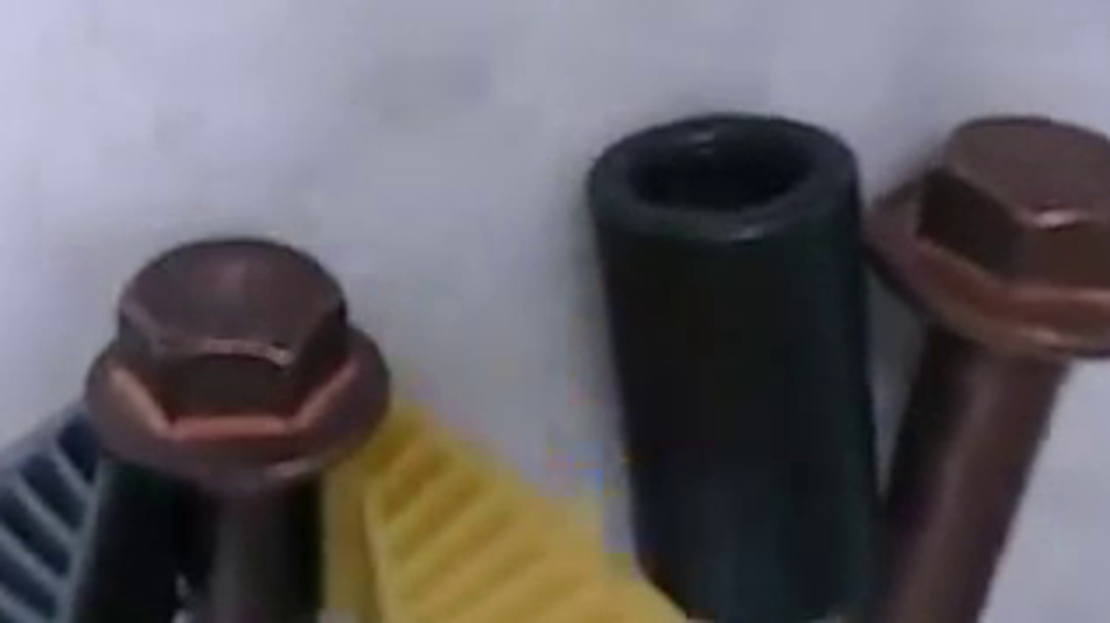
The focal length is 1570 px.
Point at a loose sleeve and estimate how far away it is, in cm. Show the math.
Pixel: (737, 369)
Edge pixels: (616, 386), (870, 359)
Size in the image = sqrt((870 - 616)^2 + (386 - 359)^2) = 255 px
Actual size: about 1.7 cm
Distance = focal length * actual size / size in the image = 1570 * 1.7 / 255 = 10.5 cm
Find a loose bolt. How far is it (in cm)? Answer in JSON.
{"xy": [999, 407], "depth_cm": 11.3}
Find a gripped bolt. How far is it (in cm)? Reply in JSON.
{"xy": [236, 369], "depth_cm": 9.8}
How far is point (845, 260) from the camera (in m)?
0.10
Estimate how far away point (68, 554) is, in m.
0.10
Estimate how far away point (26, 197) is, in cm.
11.6
